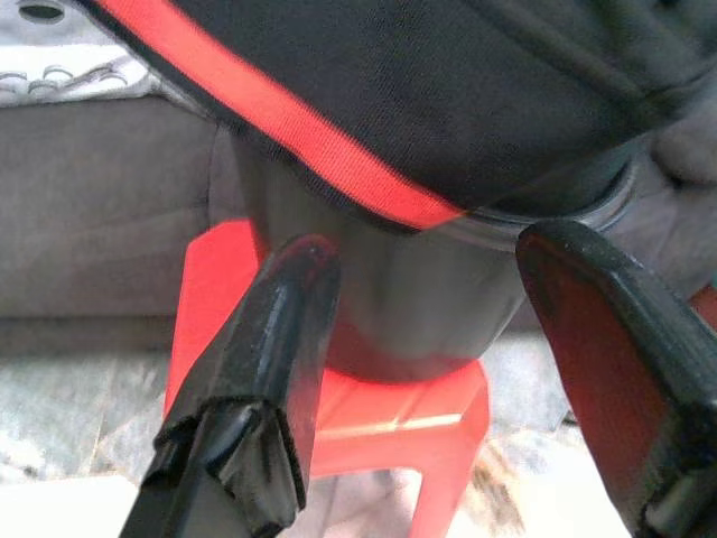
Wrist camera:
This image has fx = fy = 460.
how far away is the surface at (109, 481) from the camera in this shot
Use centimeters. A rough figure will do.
71 cm
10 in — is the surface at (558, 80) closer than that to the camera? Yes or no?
yes
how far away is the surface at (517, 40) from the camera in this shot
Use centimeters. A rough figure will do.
12 cm
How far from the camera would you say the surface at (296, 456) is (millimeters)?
65 mm
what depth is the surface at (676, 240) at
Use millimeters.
753 mm
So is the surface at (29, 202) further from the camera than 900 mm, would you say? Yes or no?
no
